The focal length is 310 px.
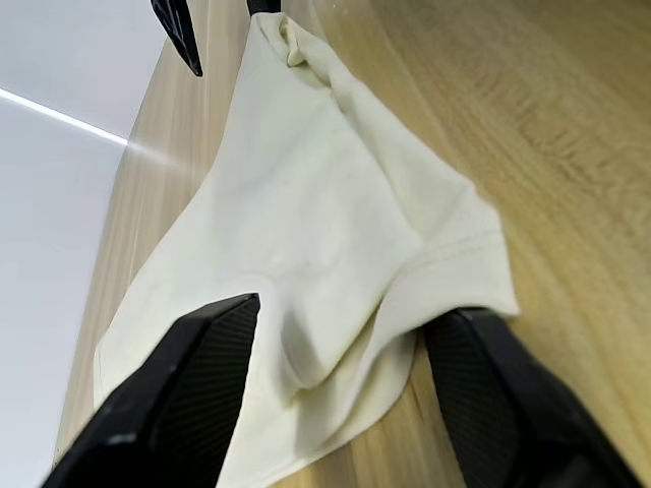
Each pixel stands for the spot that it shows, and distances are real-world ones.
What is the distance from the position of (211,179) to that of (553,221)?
0.836 ft

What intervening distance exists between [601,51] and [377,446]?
136mm

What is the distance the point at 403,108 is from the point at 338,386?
11.5cm

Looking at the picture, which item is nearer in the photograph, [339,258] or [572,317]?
[572,317]

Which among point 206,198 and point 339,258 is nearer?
point 339,258

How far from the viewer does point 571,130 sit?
0.280ft

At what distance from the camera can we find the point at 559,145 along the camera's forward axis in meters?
0.09

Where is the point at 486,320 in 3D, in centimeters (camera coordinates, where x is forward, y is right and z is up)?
(6.7, 3.4, -1.3)

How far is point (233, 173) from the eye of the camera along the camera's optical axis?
237 millimetres

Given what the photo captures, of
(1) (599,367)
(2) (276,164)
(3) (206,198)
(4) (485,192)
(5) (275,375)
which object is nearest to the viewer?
(1) (599,367)

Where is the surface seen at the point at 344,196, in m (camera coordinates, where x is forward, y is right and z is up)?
(0.136, 0.006, 0.029)

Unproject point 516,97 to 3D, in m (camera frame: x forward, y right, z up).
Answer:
(0.097, 0.059, 0.052)

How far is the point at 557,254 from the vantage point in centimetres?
8.1

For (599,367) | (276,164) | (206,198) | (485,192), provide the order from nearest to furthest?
(599,367) < (485,192) < (276,164) < (206,198)

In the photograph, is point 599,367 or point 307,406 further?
point 307,406

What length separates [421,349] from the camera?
3.89 inches

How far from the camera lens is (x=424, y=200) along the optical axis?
0.355ft

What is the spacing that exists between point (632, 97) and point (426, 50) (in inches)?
3.06

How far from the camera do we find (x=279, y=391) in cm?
13.6

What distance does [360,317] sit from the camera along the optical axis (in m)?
0.11

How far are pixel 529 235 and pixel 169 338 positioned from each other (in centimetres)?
9.6

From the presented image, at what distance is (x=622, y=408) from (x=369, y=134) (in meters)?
0.12

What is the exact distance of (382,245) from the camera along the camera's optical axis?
0.10 m
